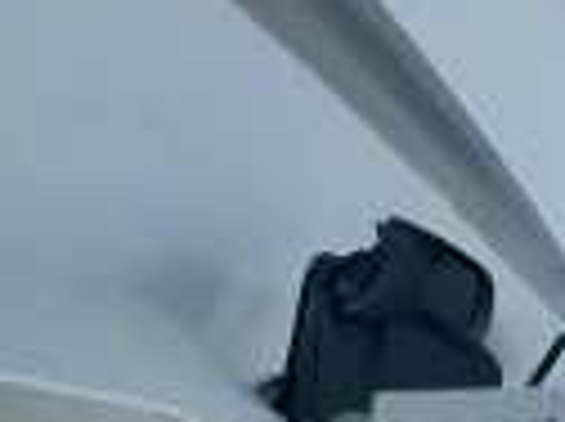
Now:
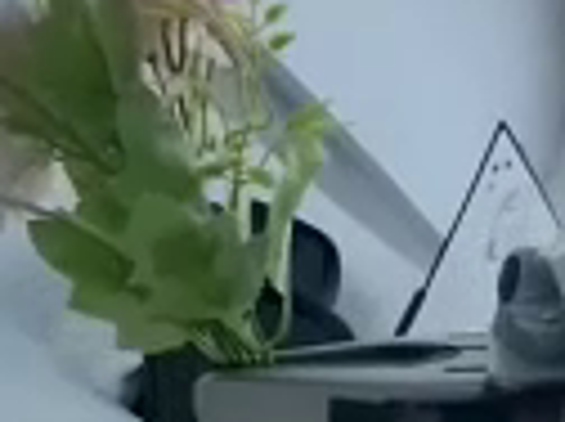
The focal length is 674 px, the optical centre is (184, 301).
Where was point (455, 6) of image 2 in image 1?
out of view
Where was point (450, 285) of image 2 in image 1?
out of view
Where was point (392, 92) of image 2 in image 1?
[552, 131]
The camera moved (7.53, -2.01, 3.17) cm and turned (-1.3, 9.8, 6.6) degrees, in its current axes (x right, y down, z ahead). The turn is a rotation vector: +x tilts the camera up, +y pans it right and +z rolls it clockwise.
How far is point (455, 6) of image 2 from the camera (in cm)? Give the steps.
In image 1: out of view, so can't triangulate
Estimated depth ≈ 215.2 cm
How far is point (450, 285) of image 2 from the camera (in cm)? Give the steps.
In image 1: out of view, so can't triangulate
Estimated depth ≈ 210.6 cm
